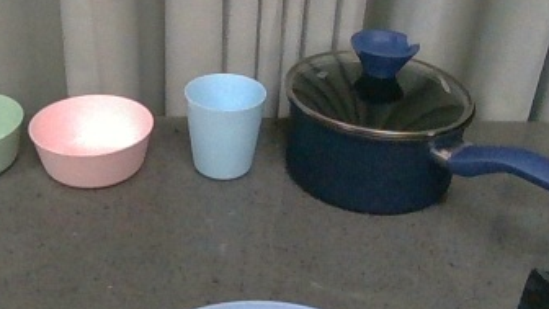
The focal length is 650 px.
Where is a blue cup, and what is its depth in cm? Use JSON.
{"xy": [224, 125], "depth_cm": 58.5}
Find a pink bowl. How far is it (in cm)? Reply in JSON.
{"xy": [92, 139], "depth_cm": 66.7}
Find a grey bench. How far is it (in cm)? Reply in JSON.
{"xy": [242, 242], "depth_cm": 54.1}
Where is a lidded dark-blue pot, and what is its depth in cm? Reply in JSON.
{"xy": [378, 143], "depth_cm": 53.3}
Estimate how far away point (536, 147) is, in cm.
67.6
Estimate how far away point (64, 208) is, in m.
0.58
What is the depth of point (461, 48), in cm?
71.0
